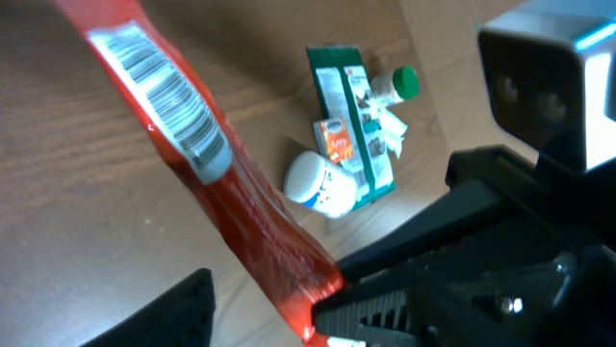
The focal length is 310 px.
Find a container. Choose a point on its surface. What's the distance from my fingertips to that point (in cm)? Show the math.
Where the fingertips would meet: pixel (307, 284), depth ≈ 9.5 cm
Container: pixel (320, 184), depth ≈ 42.7 cm
Ahead = object depth - fingertip depth = 42.7 - 9.5 = 33.2 cm
Right of the fingertips ≈ 1.4 cm
Down from the fingertips ≈ -1.9 cm
Total distance = √(ahead² + right² + down²) = √(33.2² + 1.4² + (-1.9)²) = 33.3 cm
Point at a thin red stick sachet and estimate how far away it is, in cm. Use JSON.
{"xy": [283, 256], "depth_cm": 9.9}
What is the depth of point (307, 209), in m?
0.502
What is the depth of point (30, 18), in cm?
29.0
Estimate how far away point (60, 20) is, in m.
0.306
